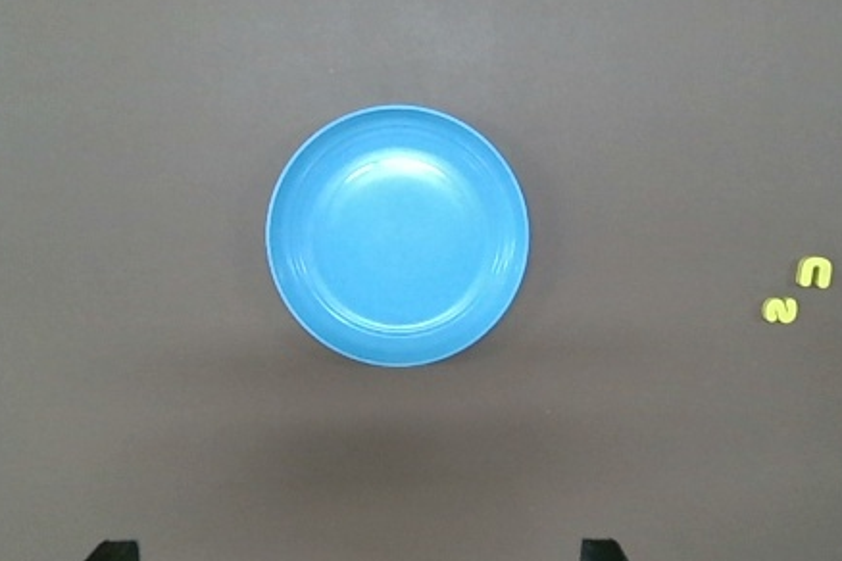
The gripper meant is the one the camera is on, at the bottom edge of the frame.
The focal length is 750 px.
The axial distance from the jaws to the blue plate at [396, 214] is 0.420 m.
